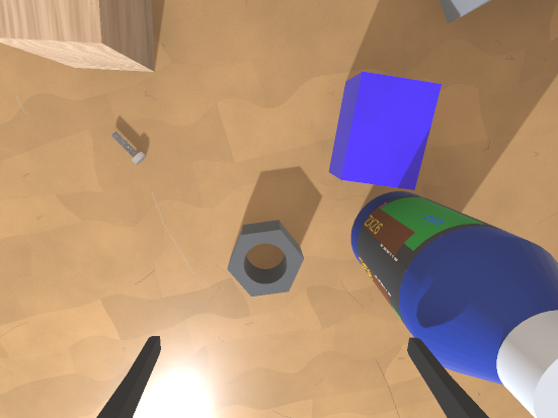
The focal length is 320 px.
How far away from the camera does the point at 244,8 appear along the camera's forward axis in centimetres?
16.7

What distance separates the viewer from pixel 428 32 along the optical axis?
174 millimetres

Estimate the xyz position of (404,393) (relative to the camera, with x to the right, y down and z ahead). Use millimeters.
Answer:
(90, 133, 231)

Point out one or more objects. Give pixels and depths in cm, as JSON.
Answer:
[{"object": "bolt", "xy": [129, 149], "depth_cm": 17.6}, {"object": "bottle", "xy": [483, 305], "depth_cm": 9.9}, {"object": "block", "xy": [383, 130], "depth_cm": 15.5}, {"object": "nut", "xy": [269, 276], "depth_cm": 19.2}]

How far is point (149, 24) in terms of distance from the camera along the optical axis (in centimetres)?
16.2

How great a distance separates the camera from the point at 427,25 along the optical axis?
173 millimetres

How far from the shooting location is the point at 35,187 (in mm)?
184

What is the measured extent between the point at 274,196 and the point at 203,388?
0.15 meters

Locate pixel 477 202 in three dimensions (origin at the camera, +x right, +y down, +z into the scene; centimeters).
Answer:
(12.2, -0.4, 19.9)

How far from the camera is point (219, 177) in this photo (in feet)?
0.62

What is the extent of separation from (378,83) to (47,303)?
0.24 m

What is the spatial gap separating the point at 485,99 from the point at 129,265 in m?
0.24

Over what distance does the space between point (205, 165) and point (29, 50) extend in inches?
3.64

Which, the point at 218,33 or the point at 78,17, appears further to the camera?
the point at 218,33

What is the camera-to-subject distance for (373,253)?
16.0 cm

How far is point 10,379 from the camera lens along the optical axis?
214 mm

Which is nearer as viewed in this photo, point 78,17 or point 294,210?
point 78,17
